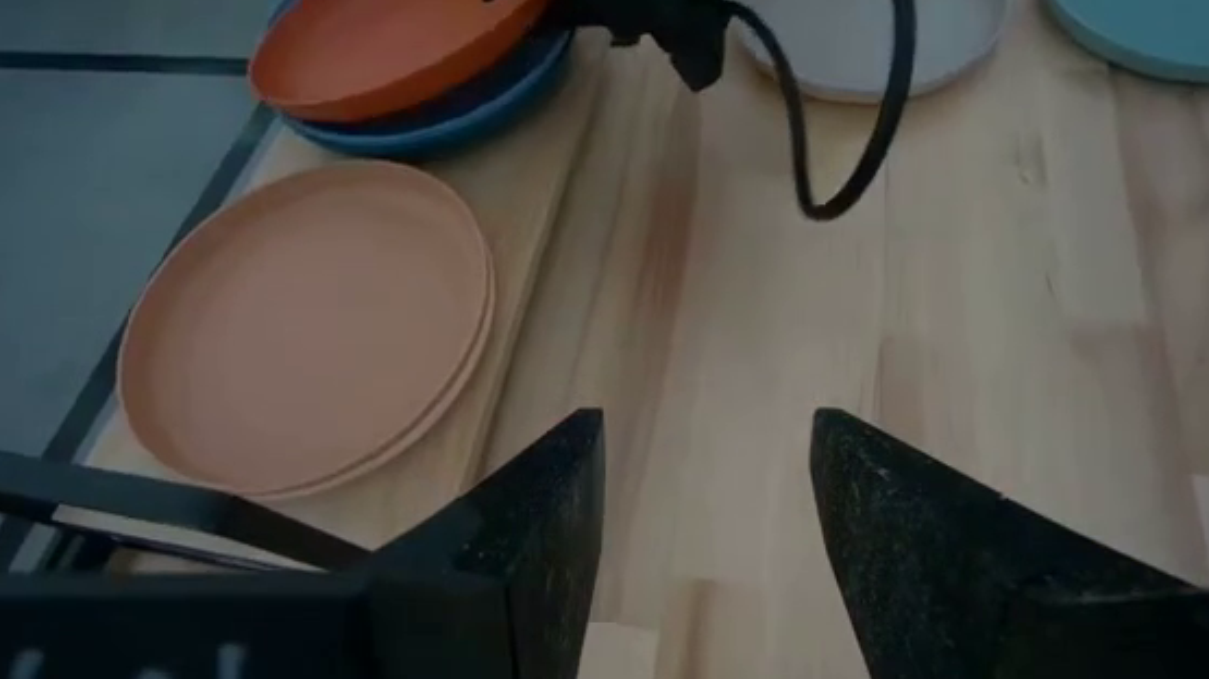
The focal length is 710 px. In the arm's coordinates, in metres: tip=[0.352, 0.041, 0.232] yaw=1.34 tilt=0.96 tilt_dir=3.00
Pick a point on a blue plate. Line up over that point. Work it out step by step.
Blue plate: pixel (460, 120)
Where the gripper would land: (754, 676)
Offset right in the picture ≈ -0.137 m
Offset up in the picture ≈ 0.267 m
Picture right, in the arm's axes = (cos(yaw), sin(yaw)) = (cos(1.34), sin(1.34)) = (0.229, 0.973)
Picture up, in the arm's axes = (-sin(yaw), cos(yaw)) = (-0.973, 0.229)
Move = offset right · picture right + offset up · picture up = -0.137 · (0.229, 0.973) + 0.267 · (-0.973, 0.229) = (-0.291, -0.072) m
Goal = tip + move = (0.352, 0.041) + (-0.291, -0.072) = (0.061, -0.031) m
Length of the move = √((-0.291)² + (-0.072)²) = 0.300 m
Lined up before the move (within 0.02 m)? 0.300 ≥ 0.02, so no
